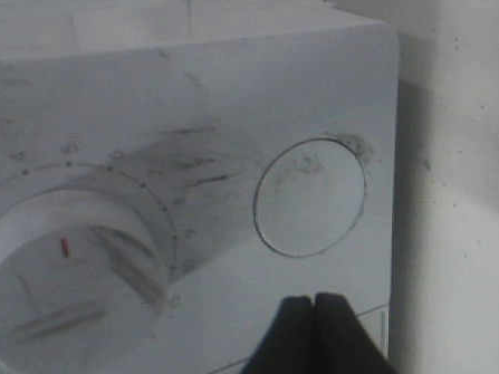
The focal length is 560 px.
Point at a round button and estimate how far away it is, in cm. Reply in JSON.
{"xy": [310, 198], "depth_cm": 15.5}
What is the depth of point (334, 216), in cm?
16.1
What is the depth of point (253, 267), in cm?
15.4
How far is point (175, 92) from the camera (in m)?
0.127
